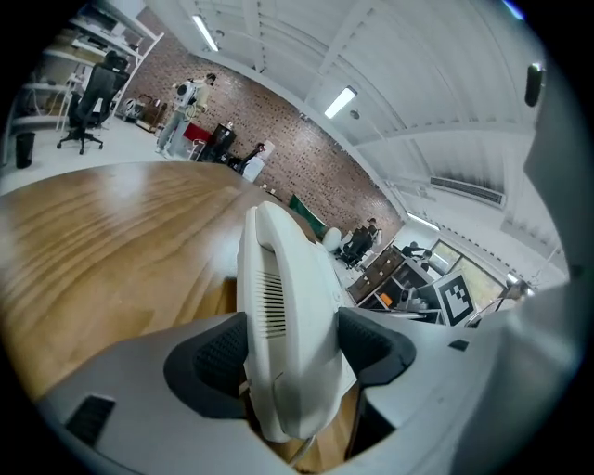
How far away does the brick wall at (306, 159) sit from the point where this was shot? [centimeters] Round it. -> 318
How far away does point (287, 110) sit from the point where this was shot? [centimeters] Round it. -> 264
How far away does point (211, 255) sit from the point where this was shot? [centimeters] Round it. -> 17
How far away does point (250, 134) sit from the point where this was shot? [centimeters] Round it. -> 276
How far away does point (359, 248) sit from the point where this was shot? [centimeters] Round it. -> 330
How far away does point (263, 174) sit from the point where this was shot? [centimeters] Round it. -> 321
